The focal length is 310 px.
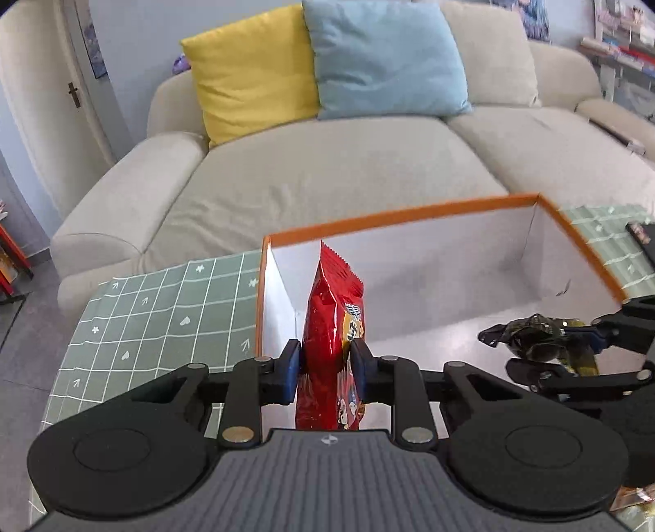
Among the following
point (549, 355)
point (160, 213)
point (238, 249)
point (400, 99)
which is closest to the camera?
point (549, 355)

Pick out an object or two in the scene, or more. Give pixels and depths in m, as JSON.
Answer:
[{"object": "red packet", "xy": [333, 327], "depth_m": 0.133}, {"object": "desk", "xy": [164, 319], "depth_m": 0.376}]

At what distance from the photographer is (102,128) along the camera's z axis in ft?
6.06

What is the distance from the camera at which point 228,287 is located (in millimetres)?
399

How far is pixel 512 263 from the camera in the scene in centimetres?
32.9

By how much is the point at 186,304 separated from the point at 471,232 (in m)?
0.37

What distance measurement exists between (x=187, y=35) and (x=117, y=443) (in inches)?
53.12

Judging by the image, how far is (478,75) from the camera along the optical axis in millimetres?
715

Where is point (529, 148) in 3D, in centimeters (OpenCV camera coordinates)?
(45.8, -28.5, 54.7)

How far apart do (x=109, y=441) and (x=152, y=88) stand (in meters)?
1.42

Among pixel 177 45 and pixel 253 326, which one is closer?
pixel 253 326

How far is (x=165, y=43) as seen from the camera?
0.83 metres

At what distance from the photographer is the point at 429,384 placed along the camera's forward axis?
0.09 metres

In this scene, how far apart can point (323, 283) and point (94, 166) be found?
2755 mm

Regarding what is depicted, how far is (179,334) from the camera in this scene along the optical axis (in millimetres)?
354

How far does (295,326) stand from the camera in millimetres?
334

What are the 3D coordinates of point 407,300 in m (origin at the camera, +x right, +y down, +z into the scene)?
(0.088, 0.030, 0.333)

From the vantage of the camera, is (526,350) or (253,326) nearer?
(526,350)
